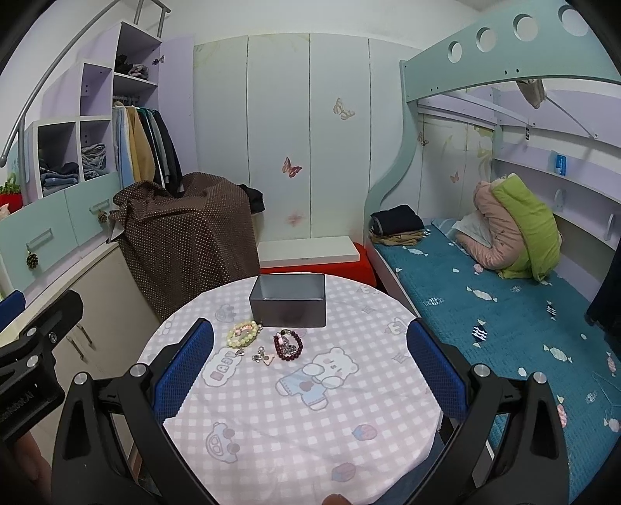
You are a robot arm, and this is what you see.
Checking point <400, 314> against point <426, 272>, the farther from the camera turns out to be point <426, 272>.
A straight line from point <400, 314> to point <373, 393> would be 20.0 cm long.
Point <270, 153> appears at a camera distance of 141.6 cm.
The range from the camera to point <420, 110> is 129.1 cm.
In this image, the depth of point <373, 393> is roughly 30.7 cm.
